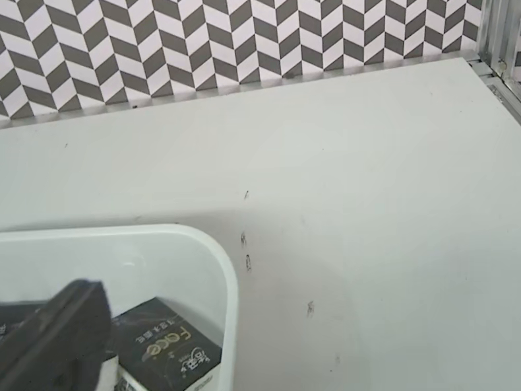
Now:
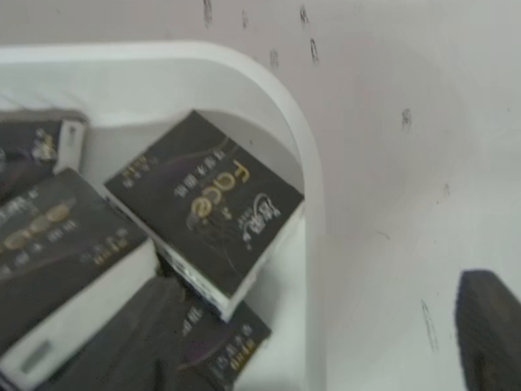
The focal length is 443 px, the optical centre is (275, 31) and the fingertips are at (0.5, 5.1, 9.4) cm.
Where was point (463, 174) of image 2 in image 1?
[350, 347]
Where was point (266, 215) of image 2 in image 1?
[199, 359]
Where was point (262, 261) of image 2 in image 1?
[193, 390]
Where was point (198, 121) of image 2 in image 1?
[158, 303]
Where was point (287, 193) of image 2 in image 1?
[215, 349]
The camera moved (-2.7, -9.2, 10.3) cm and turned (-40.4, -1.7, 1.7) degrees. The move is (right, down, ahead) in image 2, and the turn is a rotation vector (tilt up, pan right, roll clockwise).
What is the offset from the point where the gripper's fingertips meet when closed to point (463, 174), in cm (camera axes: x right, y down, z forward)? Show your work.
In image 1: (350, 347)
Lens distortion: small
Without the rotation = (350, 347) rotated by (40.4, 1.7, -1.7) degrees = (353, -8)
Shift in y = -8 - 174 = -182 px
Pixels from centre = -8 - 31 = -39 px
Depth = (focal length * move down - pixels from centre * move ahead) / shift = (443 * (-9.2) - (-39) * 10.3) / (-182) = (-4075.6 - (-401.7)) / (-182) = -3673.9 / (-182) = 20.2 cm
Right of the camera ~ 8.6 cm
Down from the camera ~ 6.1 cm
From the fingertips = (right, down, depth) - fingertips = (8.6, 6.1, 20.2) - (0.5, 5.1, 9.4) = (8.1, 1.0, 10.8) cm
Would the fingertips close on that exact spot? no
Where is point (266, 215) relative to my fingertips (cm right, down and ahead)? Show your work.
In image 1: (199, 359)
Lens distortion: small
Without the rotation = (199, 359) rotated by (40.4, 1.7, -1.7) degrees = (230, 2)
Shift in y = 2 - 215 = -213 px
Pixels from centre = 2 - 31 = -29 px
Depth = (focal length * move down - pixels from centre * move ahead) / shift = (443 * (-9.2) - (-29) * 10.3) / (-213) = (-4075.6 - (-298.7)) / (-213) = -3776.9 / (-213) = 17.7 cm
Right of the camera ~ -0.4 cm
Down from the camera ~ 6.9 cm
From the fingertips = (right, down, depth) - fingertips = (-0.4, 6.9, 17.7) - (0.5, 5.1, 9.4) = (-0.9, 1.8, 8.3) cm
Would the fingertips close on that exact spot? no
